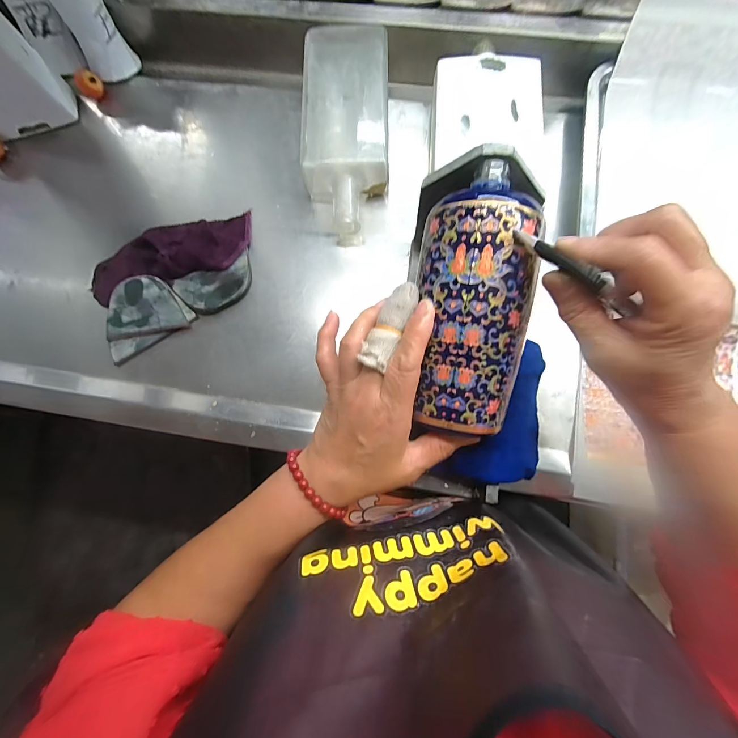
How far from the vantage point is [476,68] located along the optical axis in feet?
1.147

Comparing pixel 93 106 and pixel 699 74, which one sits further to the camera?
pixel 93 106

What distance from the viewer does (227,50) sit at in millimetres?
428

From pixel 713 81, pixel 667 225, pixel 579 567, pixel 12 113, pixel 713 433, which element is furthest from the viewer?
pixel 12 113

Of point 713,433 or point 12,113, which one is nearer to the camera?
point 713,433

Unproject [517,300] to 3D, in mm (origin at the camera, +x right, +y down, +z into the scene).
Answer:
(96, -44, 221)

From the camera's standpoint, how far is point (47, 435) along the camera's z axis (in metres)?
0.947

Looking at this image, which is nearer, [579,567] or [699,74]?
[579,567]

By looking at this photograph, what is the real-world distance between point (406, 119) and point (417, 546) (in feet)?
1.470

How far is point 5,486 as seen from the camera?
1136mm

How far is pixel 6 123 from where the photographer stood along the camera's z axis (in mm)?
407

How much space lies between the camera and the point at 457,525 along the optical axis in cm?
23.7

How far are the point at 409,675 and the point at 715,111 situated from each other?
1.952 ft

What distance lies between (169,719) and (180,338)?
0.304 metres

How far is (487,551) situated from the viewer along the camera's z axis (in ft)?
0.661

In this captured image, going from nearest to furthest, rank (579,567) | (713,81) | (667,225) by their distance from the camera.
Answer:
(667,225)
(579,567)
(713,81)

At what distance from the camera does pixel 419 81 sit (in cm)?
40.6

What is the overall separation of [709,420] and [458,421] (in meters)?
0.140

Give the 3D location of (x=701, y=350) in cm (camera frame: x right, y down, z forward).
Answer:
(16.4, -0.9, 16.8)

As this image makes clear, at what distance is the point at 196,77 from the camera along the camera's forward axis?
0.446m

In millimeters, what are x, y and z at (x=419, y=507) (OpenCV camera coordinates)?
(42, 115, 283)

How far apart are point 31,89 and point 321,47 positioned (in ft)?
1.069

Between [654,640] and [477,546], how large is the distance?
0.312ft
